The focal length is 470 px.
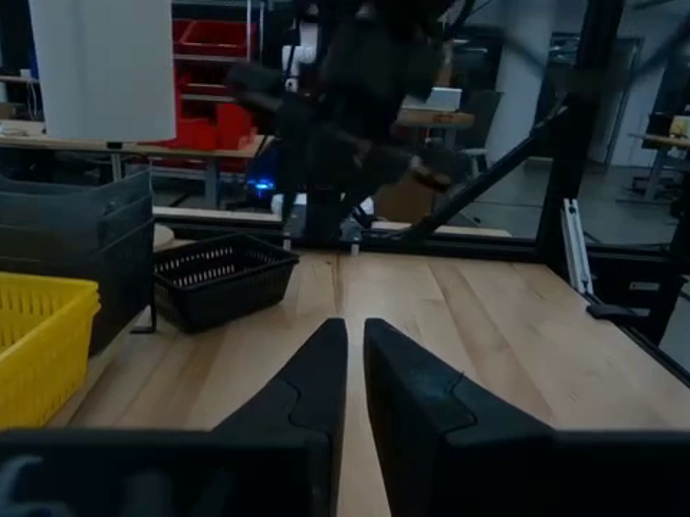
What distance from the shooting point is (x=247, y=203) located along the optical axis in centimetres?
327.9

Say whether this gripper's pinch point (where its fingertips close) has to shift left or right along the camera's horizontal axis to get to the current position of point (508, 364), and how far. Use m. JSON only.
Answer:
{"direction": "right", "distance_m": 0.161}

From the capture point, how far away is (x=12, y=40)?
416.1 centimetres

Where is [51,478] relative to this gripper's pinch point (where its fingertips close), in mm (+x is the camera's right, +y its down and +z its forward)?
(-26, -4, -77)

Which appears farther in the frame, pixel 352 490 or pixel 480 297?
pixel 480 297

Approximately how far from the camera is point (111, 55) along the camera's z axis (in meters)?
0.55

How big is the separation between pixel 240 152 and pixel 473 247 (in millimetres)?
1630

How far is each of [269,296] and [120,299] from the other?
18.1cm

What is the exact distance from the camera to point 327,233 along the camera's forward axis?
2.540 feet

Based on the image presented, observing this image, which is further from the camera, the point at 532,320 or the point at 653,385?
the point at 532,320

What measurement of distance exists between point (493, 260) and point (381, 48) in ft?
1.83

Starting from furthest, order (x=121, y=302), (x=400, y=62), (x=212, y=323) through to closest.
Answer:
(x=212, y=323)
(x=121, y=302)
(x=400, y=62)

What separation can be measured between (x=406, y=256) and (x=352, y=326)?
268mm

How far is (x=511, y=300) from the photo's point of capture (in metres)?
0.63

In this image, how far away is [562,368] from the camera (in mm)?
480

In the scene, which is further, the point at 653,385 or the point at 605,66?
the point at 605,66

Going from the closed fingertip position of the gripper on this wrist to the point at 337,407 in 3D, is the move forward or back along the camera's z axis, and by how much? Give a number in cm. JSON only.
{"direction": "back", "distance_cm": 4.3}

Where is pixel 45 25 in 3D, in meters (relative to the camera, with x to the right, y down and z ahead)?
(-0.352, -0.275, 0.525)

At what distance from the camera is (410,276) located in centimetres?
68.1

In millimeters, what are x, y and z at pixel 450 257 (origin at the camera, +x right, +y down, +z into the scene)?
(171, -1, 769)

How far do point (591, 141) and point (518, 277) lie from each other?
0.760ft

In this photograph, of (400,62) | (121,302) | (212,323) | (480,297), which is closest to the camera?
(400,62)

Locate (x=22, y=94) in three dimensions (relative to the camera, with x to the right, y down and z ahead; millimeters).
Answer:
(-2963, -1514, 4093)

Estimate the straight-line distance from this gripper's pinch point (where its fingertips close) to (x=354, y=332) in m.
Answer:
0.41

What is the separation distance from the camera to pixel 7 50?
13.646 ft

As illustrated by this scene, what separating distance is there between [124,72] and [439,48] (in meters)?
0.44

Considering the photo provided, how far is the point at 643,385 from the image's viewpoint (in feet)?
1.52
